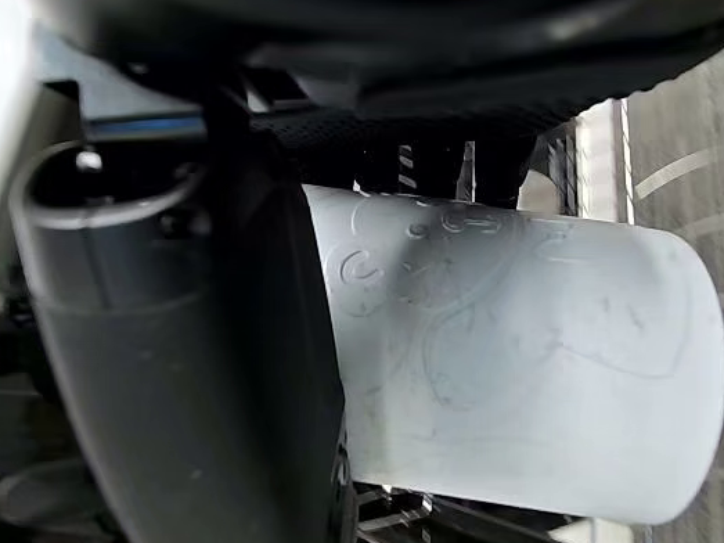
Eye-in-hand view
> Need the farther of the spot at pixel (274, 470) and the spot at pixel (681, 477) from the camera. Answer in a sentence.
Of the pair the spot at pixel (274, 470) and the spot at pixel (681, 477), the one farther out is the spot at pixel (681, 477).
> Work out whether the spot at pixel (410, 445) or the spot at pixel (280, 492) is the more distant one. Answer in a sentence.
Between the spot at pixel (280, 492) and the spot at pixel (410, 445), the one that lies farther from the camera is the spot at pixel (410, 445).
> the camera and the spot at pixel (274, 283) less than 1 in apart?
no
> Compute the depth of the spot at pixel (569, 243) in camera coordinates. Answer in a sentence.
The depth of the spot at pixel (569, 243) is 3.5 in.
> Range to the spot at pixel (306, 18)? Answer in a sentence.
Looking through the camera, the spot at pixel (306, 18) is about 1.7 in away.
